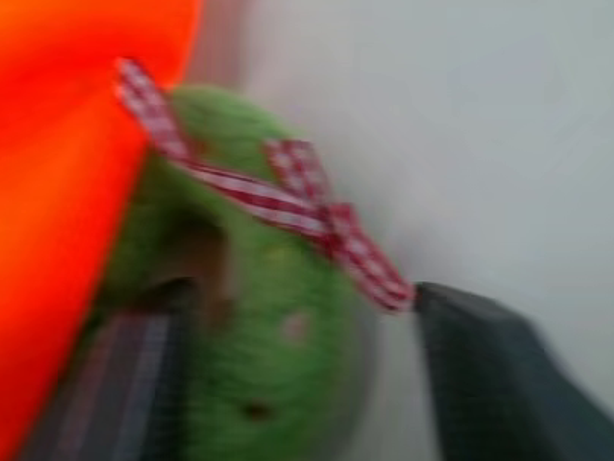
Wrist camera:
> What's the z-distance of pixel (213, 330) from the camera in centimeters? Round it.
Approx. 10 cm.
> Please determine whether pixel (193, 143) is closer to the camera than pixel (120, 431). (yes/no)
No.
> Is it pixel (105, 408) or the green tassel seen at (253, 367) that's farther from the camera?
The green tassel seen at (253, 367).
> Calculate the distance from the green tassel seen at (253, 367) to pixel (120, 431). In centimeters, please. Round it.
Approx. 4 cm.
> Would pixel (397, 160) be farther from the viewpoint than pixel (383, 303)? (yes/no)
Yes.
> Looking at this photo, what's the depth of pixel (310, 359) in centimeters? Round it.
Approx. 10 cm.
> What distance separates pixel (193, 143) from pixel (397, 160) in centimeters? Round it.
Approx. 4 cm.
